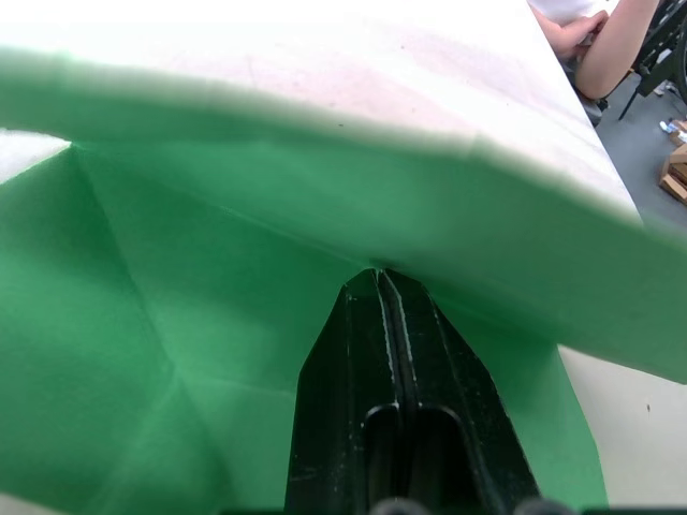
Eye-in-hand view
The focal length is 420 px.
1. The sheet located at (215,323) is how far from the camera?
10 cm
2. The surface at (117,353) is how far from the camera?
9 cm
3. The surface at (125,364) is how far from the camera?
9 cm
4. The surface at (82,285) is how far from the camera?
9 cm
5. The surface at (128,276) is how far from the camera?
9 cm
